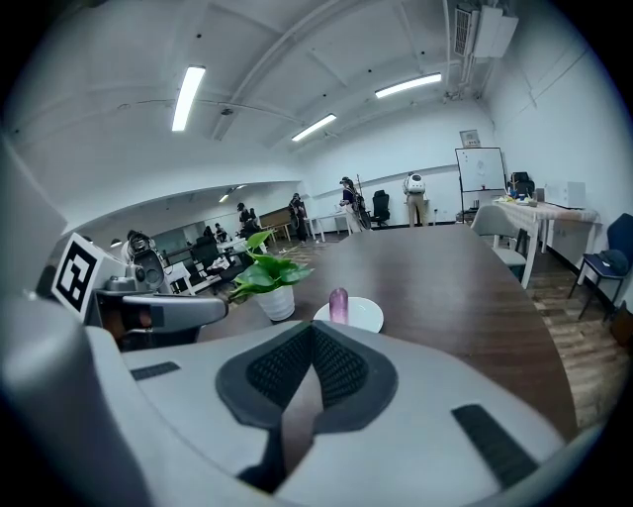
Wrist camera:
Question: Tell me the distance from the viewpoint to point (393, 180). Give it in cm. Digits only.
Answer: 352.6

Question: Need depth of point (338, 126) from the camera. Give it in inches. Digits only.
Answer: 139.7

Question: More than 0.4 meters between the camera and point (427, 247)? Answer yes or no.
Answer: Yes.

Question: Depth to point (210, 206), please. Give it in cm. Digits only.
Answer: 547.6

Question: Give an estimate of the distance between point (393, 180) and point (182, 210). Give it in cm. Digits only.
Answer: 742.6

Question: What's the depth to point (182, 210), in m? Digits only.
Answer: 4.669

